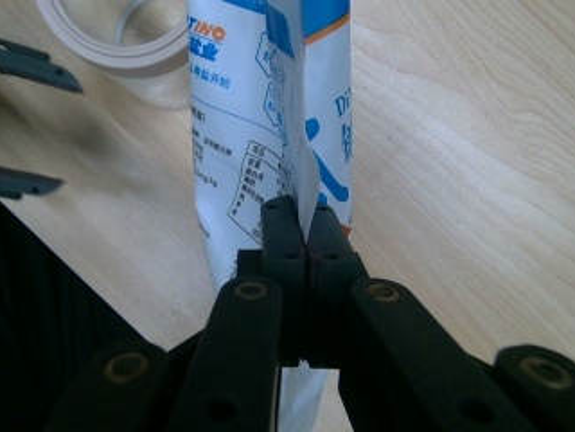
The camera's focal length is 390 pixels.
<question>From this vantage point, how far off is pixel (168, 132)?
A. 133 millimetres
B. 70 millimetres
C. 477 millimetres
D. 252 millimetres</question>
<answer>D</answer>
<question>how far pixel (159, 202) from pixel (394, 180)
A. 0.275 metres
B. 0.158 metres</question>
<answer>B</answer>
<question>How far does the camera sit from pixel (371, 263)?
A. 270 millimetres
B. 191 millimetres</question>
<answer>A</answer>
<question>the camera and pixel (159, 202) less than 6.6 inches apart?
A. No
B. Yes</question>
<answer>A</answer>
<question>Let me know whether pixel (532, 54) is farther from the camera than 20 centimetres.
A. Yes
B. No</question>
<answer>A</answer>
